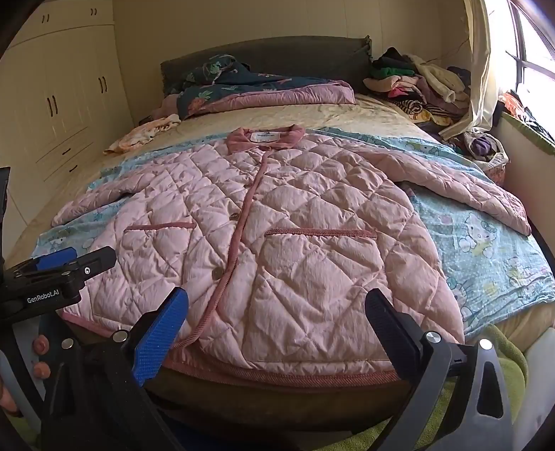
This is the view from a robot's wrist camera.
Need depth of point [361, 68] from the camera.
154.2cm
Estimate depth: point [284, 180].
38.5cm
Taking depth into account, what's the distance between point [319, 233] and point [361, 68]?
209.0cm
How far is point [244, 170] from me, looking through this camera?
45.1cm
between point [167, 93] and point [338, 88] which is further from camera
point [167, 93]
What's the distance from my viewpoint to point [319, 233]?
26.5cm
